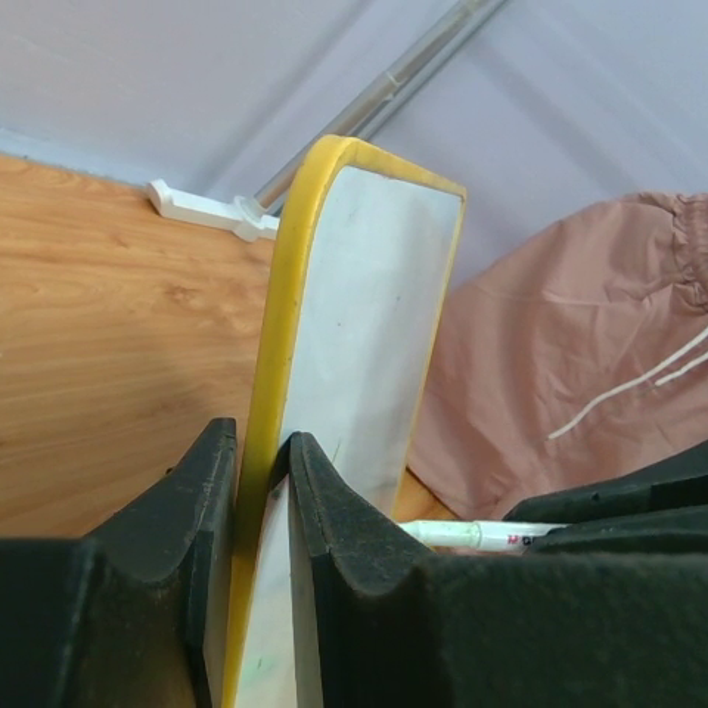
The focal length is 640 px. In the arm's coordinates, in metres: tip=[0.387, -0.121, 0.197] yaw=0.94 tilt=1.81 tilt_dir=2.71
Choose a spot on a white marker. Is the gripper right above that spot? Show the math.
White marker: at (499, 537)
Where the gripper would land: (261, 439)
Offset right in the image: about 0.102 m
Offset up in the image: about 0.031 m, ignoring height (the point only appears below the landing spot because of the viewpoint)
Image right, in the arm's axes = (cos(yaw), sin(yaw)) = (cos(0.94), sin(0.94)) = (0.590, 0.808)
Image up, in the arm's axes = (-sin(yaw), cos(yaw)) = (-0.808, 0.590)
Move = offset right * image right + offset up * image up = 0.102 * (0.590, 0.808) + 0.031 * (-0.808, 0.590) = (0.035, 0.101) m
New position = tip + move = (0.387, -0.121) + (0.035, 0.101) = (0.422, -0.020) m
Length of the move = sqrt(0.035^2 + 0.101^2) = 0.107 m
Lined up (within 0.02 m)? 0.107 >= 0.02, so no
